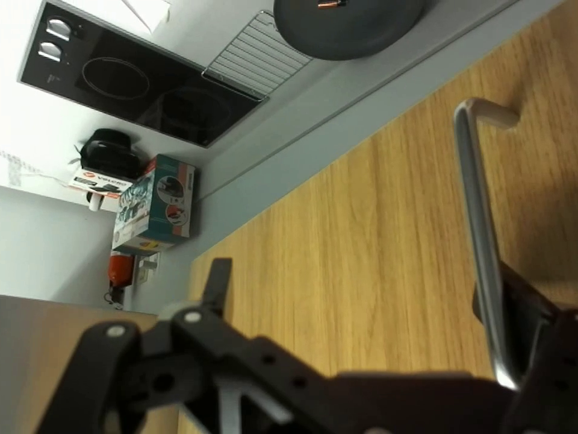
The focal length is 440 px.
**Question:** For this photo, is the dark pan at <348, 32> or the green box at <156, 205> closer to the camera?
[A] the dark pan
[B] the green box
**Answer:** A

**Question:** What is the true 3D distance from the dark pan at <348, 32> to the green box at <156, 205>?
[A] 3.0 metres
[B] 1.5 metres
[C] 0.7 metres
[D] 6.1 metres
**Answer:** C

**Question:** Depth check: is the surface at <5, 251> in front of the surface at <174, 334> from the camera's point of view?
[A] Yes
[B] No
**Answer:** B

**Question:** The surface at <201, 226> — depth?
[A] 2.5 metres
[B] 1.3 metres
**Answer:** B

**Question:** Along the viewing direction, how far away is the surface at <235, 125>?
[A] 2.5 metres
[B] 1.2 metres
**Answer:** B

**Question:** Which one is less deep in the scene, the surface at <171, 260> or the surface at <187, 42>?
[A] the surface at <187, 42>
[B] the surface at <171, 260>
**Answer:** A

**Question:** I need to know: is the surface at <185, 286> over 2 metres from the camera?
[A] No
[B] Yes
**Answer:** A

